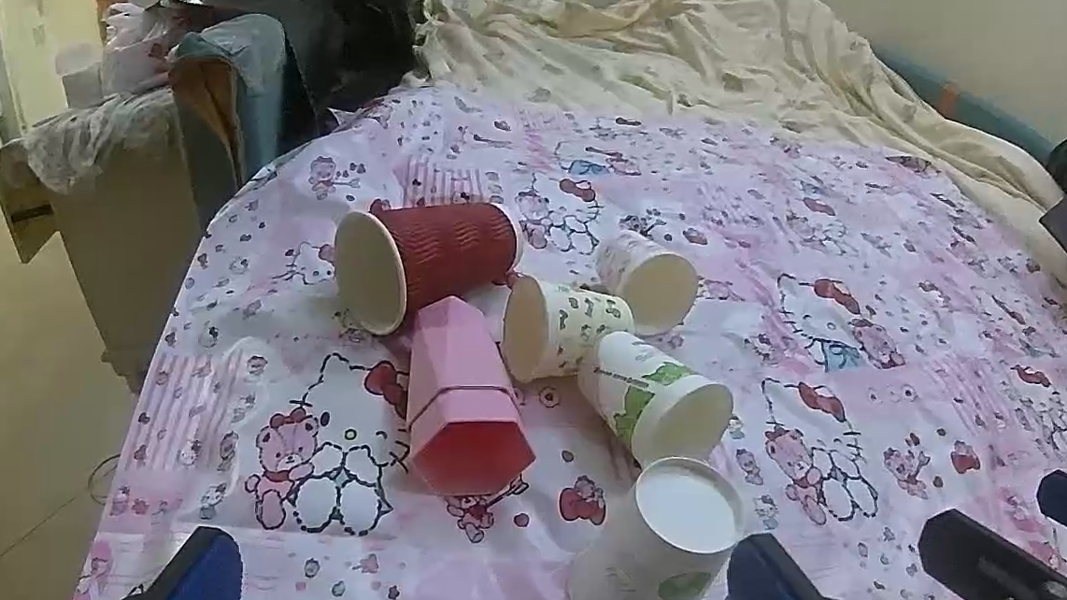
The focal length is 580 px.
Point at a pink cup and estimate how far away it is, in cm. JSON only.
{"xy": [471, 448], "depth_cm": 30.1}
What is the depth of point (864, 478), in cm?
34.2
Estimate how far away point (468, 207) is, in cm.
42.4
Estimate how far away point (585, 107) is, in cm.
91.2
